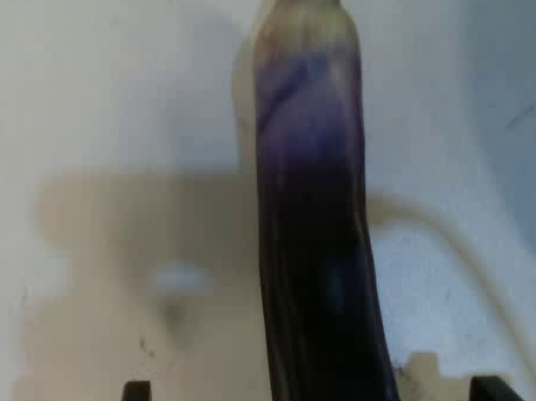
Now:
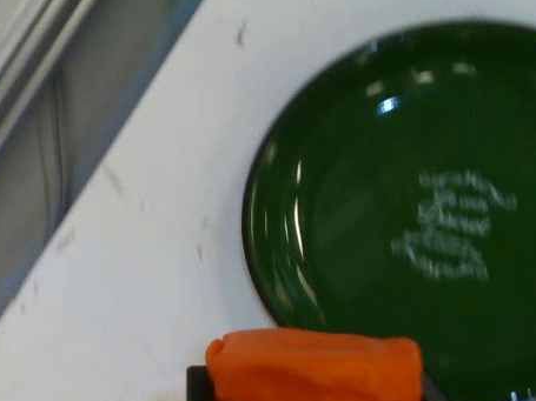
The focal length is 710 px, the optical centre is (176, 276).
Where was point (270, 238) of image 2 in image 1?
out of view
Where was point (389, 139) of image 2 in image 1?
out of view
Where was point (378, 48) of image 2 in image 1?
out of view
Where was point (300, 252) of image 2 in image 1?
out of view
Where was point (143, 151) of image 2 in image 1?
out of view
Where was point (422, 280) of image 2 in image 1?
out of view
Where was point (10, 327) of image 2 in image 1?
out of view
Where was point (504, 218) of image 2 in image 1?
out of view
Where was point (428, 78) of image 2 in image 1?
out of view
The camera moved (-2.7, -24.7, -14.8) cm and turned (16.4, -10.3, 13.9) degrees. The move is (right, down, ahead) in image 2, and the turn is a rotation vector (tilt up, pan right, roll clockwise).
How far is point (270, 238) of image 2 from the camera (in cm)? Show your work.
Match in image 1: out of view, so can't triangulate
Estimated depth ~ 43.5 cm
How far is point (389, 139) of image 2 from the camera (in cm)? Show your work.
Match in image 1: out of view, so can't triangulate
Estimated depth ~ 43.5 cm
